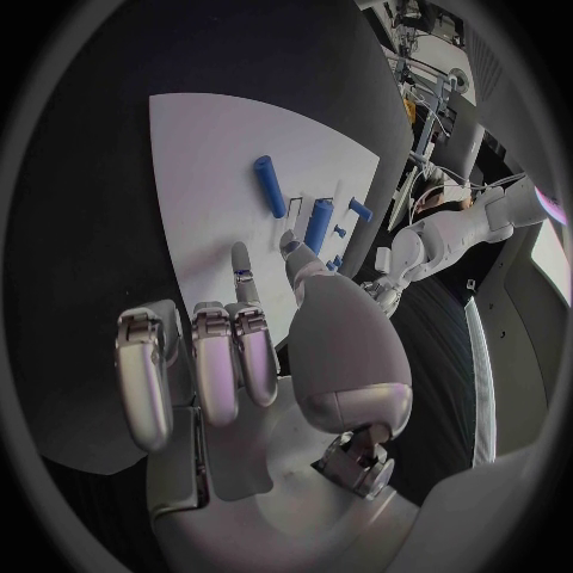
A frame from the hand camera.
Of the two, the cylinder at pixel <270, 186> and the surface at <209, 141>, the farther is the cylinder at pixel <270, 186>.
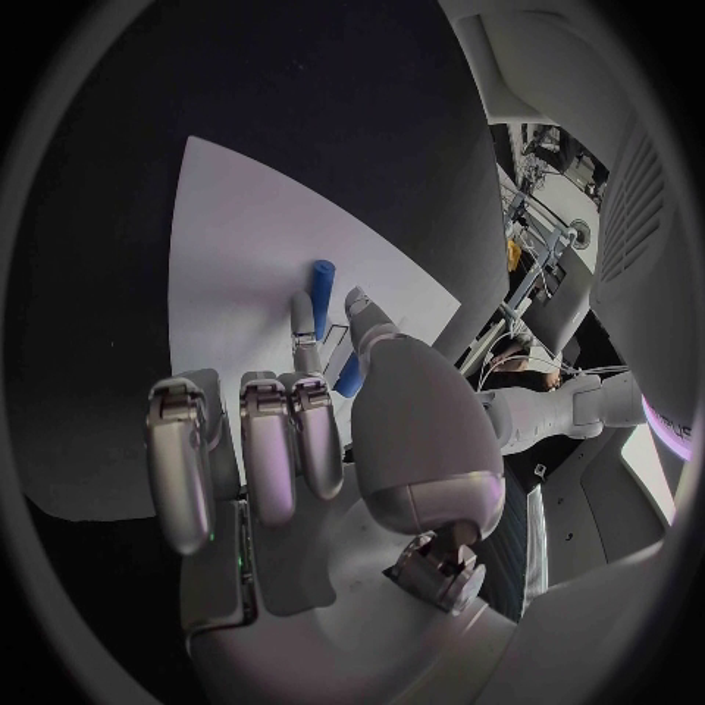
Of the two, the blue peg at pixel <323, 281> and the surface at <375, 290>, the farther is the surface at <375, 290>.
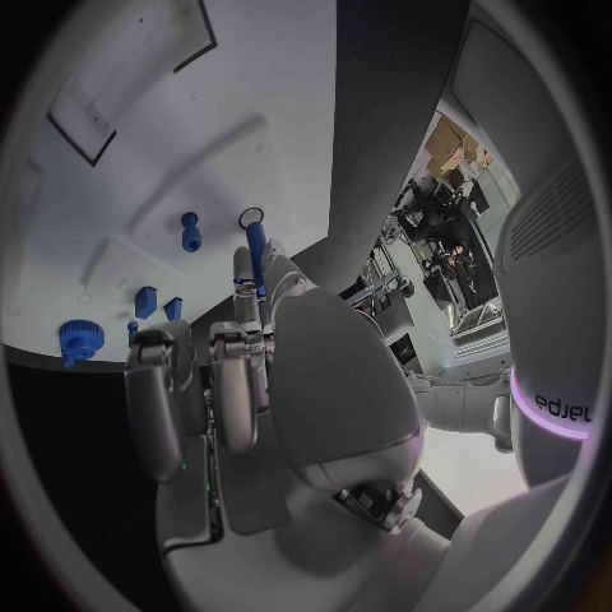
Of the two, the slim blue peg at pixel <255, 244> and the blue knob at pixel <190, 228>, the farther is the slim blue peg.
